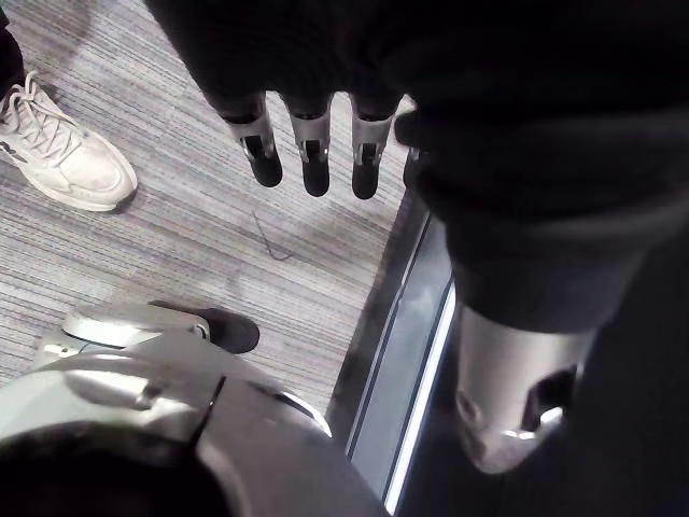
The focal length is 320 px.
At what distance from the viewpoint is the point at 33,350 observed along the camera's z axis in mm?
449

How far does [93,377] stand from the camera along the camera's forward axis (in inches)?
6.17

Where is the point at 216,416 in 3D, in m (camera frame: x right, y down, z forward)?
(-0.064, 0.070, 0.153)

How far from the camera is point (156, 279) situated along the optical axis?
0.511 metres

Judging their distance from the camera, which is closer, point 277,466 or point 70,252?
point 277,466

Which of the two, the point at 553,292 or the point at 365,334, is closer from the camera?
the point at 553,292

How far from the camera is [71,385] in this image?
0.151 m

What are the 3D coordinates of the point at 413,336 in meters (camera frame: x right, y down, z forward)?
(0.099, 0.115, 0.540)

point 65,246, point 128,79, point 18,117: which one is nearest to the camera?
point 18,117

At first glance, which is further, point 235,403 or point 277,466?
point 235,403

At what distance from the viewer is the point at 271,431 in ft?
0.520

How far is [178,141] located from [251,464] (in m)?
0.550

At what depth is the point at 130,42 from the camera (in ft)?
1.697

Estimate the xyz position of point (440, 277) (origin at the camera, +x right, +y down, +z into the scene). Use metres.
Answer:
(0.150, 0.018, 0.567)

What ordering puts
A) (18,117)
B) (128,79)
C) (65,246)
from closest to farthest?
(18,117), (65,246), (128,79)

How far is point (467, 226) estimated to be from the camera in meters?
0.070

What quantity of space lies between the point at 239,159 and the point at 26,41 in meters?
0.327

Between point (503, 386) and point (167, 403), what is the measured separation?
14.7 cm

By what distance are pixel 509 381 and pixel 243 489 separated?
0.353ft

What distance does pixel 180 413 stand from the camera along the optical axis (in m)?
0.150

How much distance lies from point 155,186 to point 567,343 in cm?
59.1

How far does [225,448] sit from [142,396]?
0.049 meters

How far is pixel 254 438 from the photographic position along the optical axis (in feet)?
0.490
